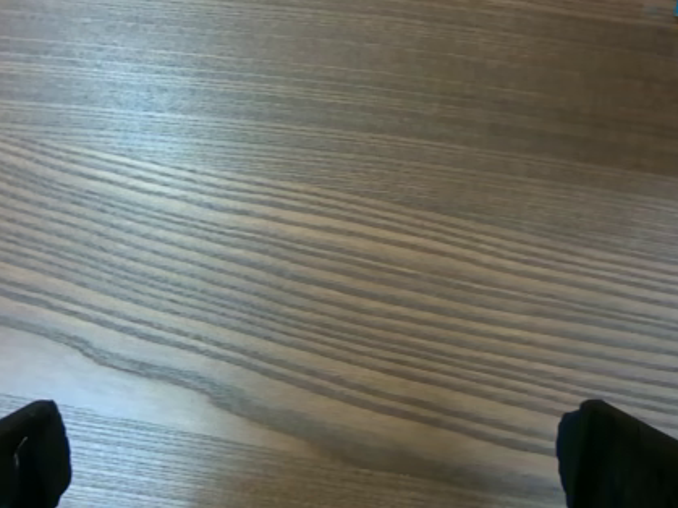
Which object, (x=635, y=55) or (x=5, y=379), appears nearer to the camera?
(x=635, y=55)

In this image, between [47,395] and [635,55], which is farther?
[47,395]

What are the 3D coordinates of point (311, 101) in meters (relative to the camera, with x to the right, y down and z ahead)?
(-0.016, -0.086, 0.293)

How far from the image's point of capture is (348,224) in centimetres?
29.5

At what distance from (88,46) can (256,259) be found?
15.9 centimetres

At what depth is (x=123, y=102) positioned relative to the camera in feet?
0.98

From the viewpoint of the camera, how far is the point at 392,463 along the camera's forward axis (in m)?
0.30

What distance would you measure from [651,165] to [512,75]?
0.09 m

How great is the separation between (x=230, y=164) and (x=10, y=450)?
233mm

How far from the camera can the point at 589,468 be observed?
9.5 cm

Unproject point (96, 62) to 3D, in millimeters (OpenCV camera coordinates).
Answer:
(-141, -112, 297)

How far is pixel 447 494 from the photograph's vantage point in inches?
11.77

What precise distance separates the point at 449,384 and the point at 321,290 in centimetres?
8.8

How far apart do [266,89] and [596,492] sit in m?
0.26

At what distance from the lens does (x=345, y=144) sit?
11.55 inches

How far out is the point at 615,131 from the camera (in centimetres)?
28.7

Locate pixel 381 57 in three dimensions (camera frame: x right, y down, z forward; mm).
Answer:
(23, -110, 291)

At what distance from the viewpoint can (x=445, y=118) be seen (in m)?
0.29

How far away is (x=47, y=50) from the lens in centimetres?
29.8

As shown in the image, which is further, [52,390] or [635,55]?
[52,390]

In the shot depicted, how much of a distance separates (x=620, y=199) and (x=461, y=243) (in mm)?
88
